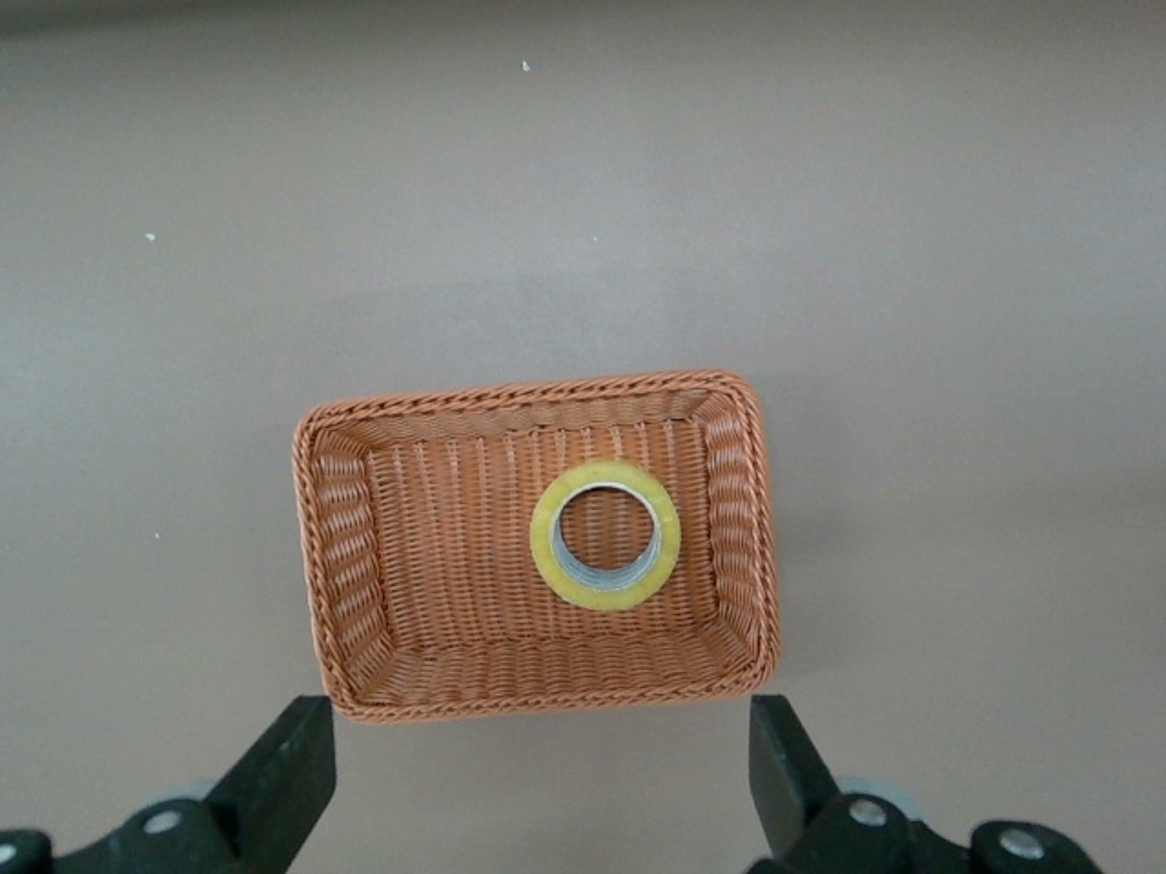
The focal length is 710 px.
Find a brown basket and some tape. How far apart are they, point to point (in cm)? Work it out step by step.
Brown basket: pixel (439, 623), depth ≈ 58.0 cm
Tape: pixel (580, 583), depth ≈ 52.1 cm
Gap across the image ≈ 12.4 cm
Depth gap = 58.0 - 52.1 = 5.9 cm
Distance = √(gap across the image² + depth gap²) = √(12.4² + 5.9²) = 13.7 cm
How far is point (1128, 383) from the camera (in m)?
0.564
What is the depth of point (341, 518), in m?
0.541
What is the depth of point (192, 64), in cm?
55.4
